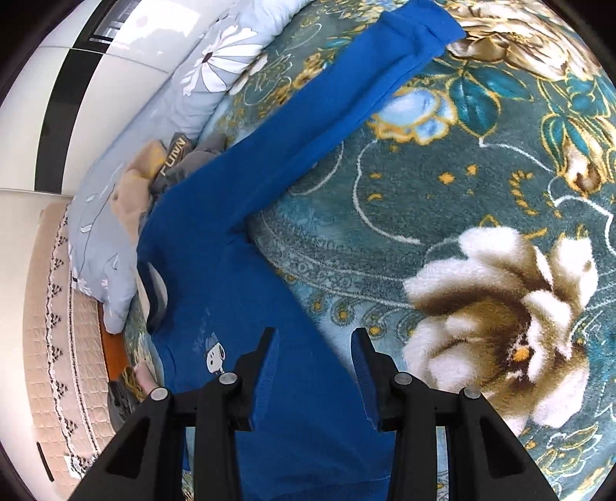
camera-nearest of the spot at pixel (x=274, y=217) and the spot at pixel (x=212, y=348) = spot at pixel (x=274, y=217)
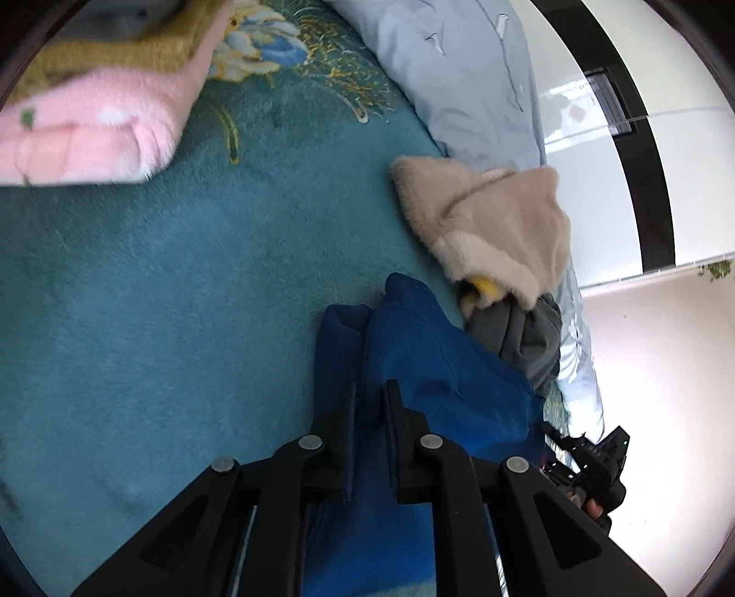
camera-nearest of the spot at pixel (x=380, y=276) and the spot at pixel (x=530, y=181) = spot at pixel (x=380, y=276)
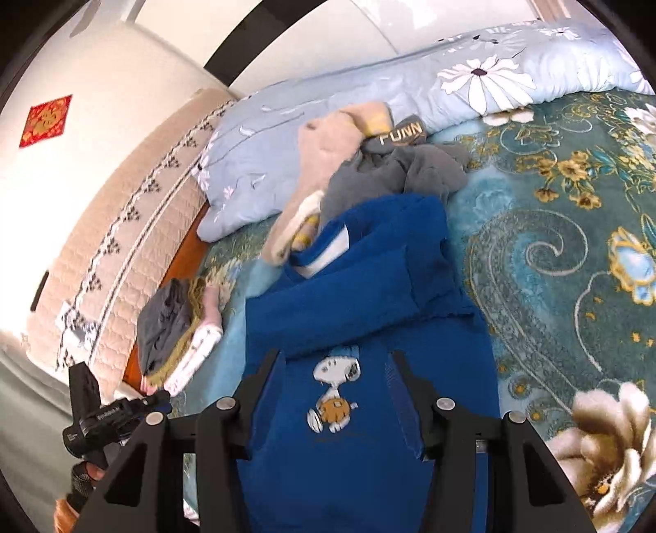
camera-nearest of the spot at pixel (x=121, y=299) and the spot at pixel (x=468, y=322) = spot at pixel (x=468, y=322)
